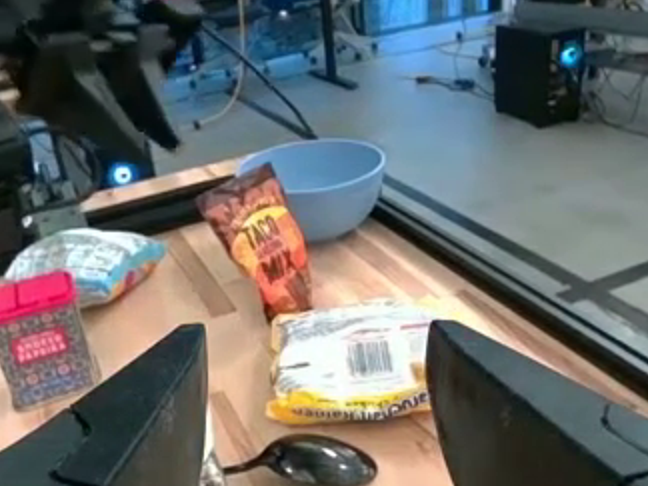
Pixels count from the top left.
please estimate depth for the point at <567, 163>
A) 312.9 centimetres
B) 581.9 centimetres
A) 312.9 centimetres

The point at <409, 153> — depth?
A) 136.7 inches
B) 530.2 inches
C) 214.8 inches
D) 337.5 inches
A) 136.7 inches

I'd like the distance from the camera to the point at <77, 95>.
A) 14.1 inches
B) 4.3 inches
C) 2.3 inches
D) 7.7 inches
A) 14.1 inches

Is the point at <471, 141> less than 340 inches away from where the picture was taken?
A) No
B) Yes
B) Yes

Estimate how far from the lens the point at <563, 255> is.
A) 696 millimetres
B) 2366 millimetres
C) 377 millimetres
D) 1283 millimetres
B) 2366 millimetres

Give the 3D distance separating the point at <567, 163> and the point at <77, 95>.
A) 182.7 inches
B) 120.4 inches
B) 120.4 inches

